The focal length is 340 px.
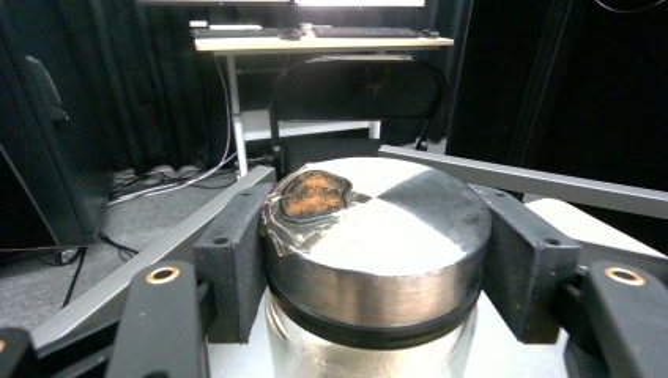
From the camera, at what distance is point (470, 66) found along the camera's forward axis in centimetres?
114.2

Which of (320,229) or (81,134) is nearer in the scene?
(320,229)

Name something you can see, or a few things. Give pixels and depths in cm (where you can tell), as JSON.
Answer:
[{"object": "glass jar", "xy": [371, 347]}, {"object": "raised frame bar", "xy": [536, 177]}, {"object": "metal lid", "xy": [378, 237], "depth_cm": 7.4}]

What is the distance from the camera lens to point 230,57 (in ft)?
5.36

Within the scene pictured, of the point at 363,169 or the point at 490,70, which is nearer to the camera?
the point at 363,169

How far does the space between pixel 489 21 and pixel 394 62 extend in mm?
486

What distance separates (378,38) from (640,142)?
1033 mm

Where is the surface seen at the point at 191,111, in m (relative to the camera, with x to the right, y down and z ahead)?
(-0.797, -0.441, 1.909)

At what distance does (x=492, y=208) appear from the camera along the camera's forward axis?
8.7 cm

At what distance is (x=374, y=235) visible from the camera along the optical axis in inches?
2.92

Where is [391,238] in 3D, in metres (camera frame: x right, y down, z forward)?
(0.012, 0.011, 0.074)

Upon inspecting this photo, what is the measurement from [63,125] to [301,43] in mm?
974

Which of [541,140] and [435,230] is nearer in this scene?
[435,230]

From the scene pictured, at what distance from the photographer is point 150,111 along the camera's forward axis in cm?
185.5

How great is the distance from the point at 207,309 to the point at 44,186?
4.811ft

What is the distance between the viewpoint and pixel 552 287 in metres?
0.07

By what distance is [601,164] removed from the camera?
110.7 cm

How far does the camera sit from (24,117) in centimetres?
110.2
